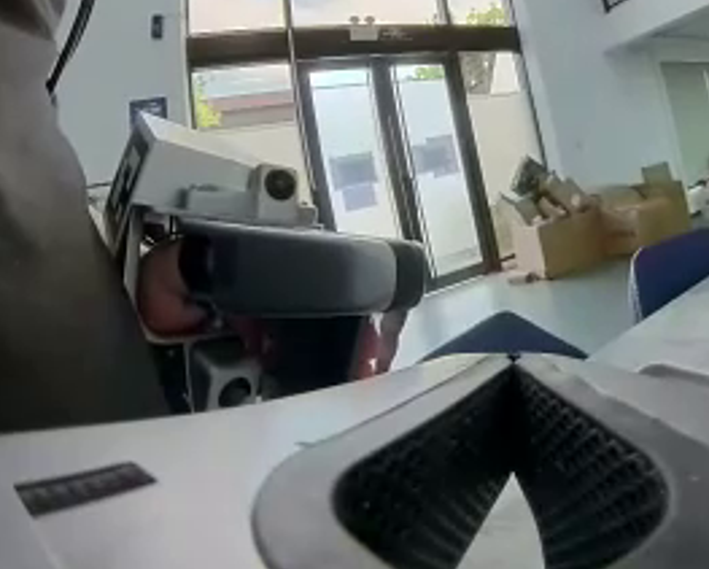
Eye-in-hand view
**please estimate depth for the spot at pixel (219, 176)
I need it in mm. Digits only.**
213

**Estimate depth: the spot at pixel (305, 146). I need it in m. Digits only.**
3.648

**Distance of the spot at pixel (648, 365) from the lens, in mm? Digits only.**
496

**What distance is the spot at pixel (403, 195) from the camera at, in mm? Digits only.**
3922

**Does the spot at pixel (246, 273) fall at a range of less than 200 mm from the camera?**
Yes.

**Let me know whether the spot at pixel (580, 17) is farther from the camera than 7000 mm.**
No.

